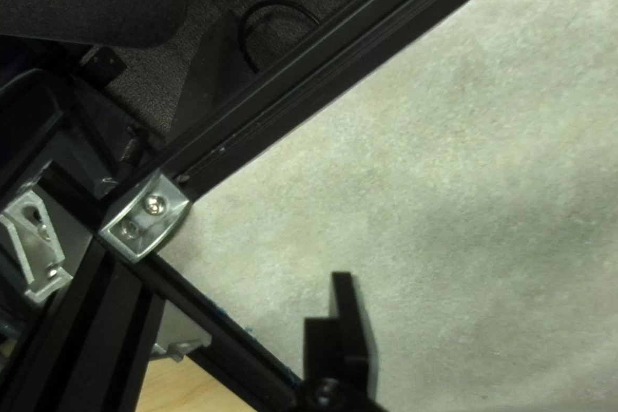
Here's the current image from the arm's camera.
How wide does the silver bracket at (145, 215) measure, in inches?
0.9 in

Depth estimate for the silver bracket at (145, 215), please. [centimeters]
22.6 cm

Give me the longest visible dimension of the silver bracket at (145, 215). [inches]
1.4 in

